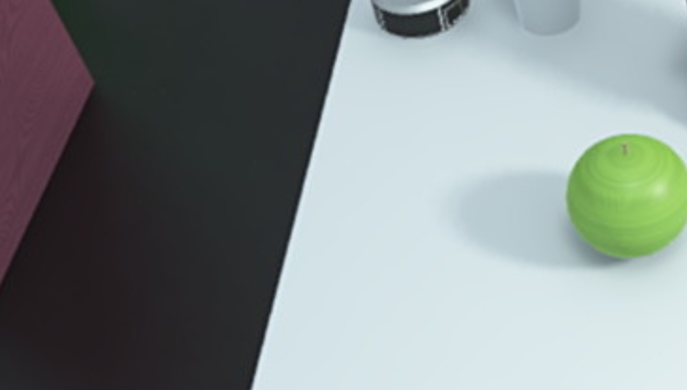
> Tell me the distance from the viewpoint to point (311, 228). Use a full sentence.
In camera coordinates, point (311, 228) has a depth of 82.2 centimetres.
> Checking: how far is point (354, 81) from point (655, 12)? Use a full sentence.
The actual distance between point (354, 81) and point (655, 12) is close to 25.8 centimetres.
> From where this photo was taken, how far away is point (379, 227)? Use a full sentence.
Point (379, 227) lies at roughly 80.6 centimetres from the camera.
> Out of point (605, 253) and point (162, 245), which is closer in? Use a full sentence.
Point (605, 253) and point (162, 245) differ in depth, and the closer of them is point (605, 253).
> What's the distance to point (584, 129) from the camera position? Use a full sentence.
From the lens, point (584, 129) is about 82.4 centimetres away.
> How far is point (655, 12) from where the picture was taken? Use a full sentence.
The depth of point (655, 12) is 89.7 centimetres.
> Range to point (354, 81)? Use a full sentence.
Point (354, 81) is at a depth of 92.8 centimetres.
